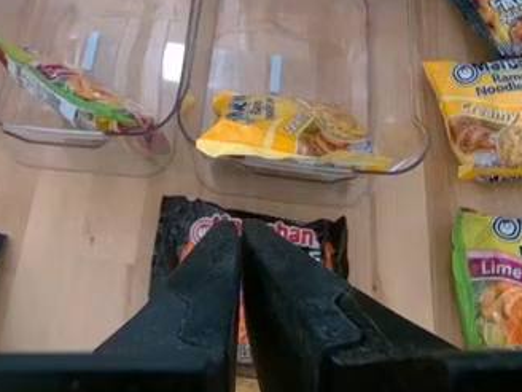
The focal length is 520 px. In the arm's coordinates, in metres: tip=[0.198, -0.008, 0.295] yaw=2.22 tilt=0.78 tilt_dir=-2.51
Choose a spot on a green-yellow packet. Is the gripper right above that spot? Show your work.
Green-yellow packet: at (75, 96)
Where the gripper would land: (209, 349)
Error right in the image ≈ -0.085 m
Error up in the image ≈ 0.139 m
Image right, in the arm's axes = (cos(yaw), sin(yaw)) = (cos(2.22), sin(2.22)) = (-0.605, 0.797)
Image up, in the arm's axes = (-sin(yaw), cos(yaw)) = (-0.797, -0.605)
Move = error right × image right + error up × image up = -0.085 × (-0.605, 0.797) + 0.139 × (-0.797, -0.605) = (-0.059, -0.152) m
Target = tip + move = (0.198, -0.008) + (-0.059, -0.152) = (0.139, -0.160) m
Distance to move = √((-0.059)² + (-0.152)²) = 0.163 m
Lined up (within 0.02 m)? 0.163 ≥ 0.02, so no
